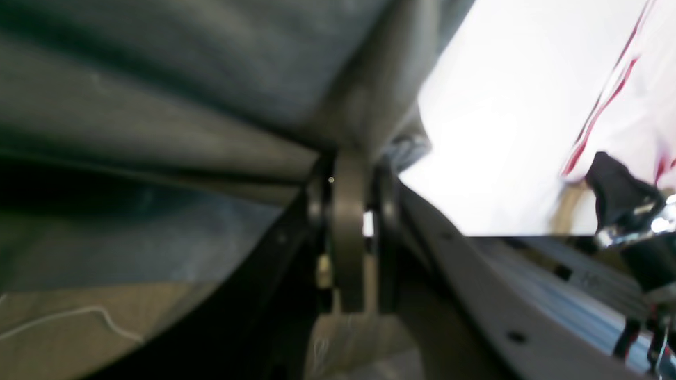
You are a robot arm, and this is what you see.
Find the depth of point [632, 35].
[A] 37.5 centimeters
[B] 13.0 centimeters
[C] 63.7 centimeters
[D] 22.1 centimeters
[A]
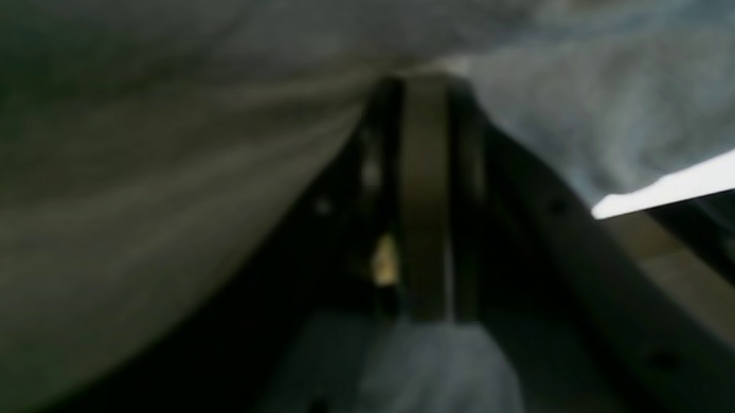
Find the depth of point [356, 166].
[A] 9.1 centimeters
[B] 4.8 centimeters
[A]
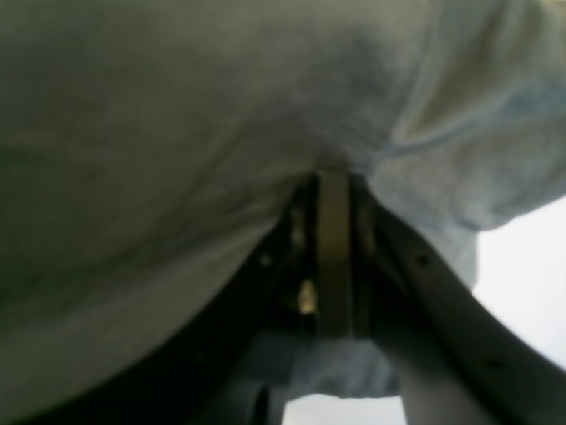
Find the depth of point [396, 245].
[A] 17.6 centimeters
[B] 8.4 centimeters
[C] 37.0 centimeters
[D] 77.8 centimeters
[B]
